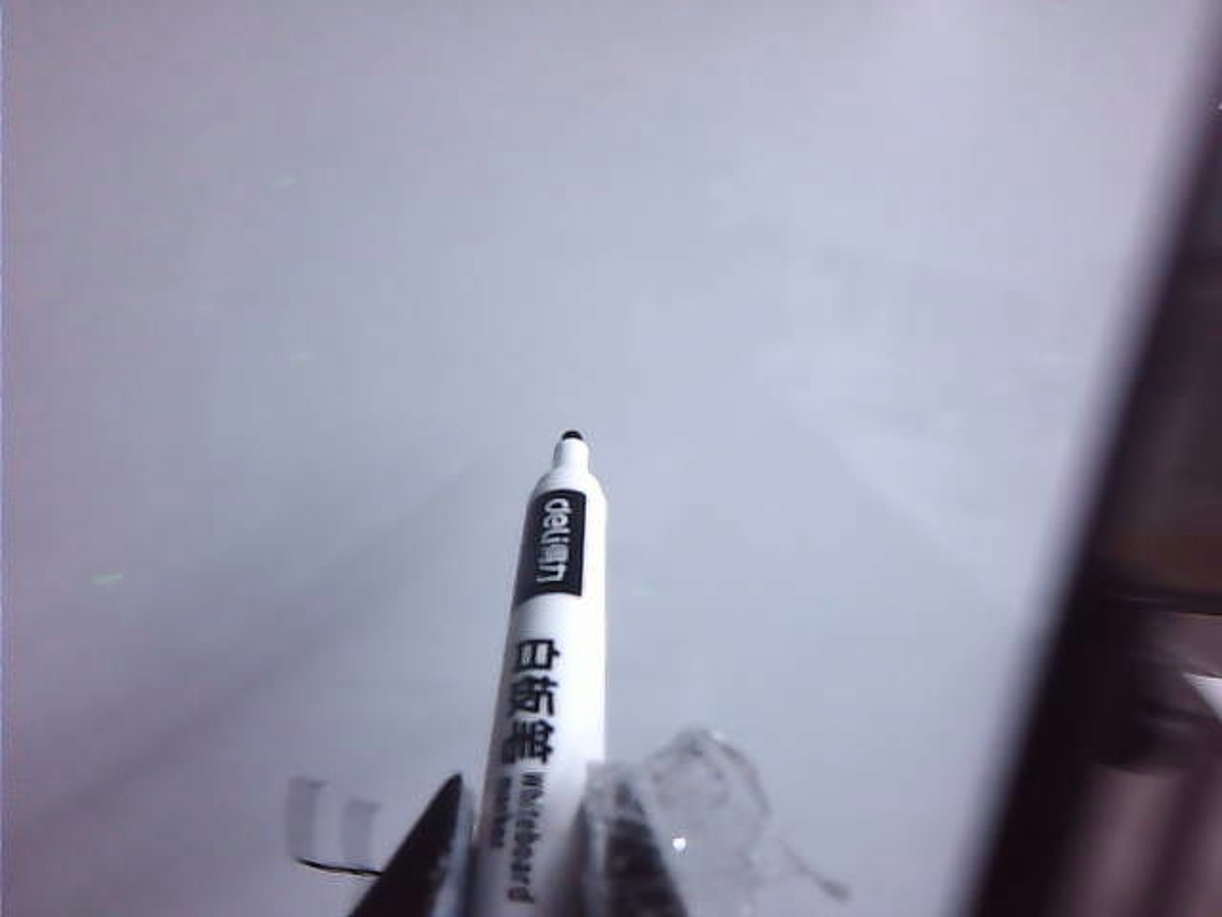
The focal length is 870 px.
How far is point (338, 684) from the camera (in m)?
0.361
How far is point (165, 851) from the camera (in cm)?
38.6
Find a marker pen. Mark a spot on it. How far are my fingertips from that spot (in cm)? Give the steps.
Where the fingertips would meet: at (540, 794), depth ≈ 9.6 cm
Marker pen: at (548, 721), depth ≈ 11.1 cm
Forward = object depth - fingertip depth = 11.1 - 9.6 = 1.5 cm
Right of the fingertips ≈ 0.0 cm
Down from the fingertips ≈ -0.3 cm
Total distance = √(forward² + right² + down²) = √(1.5² + 0.0² + (-0.3)²) = 1.5 cm
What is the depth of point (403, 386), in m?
0.328
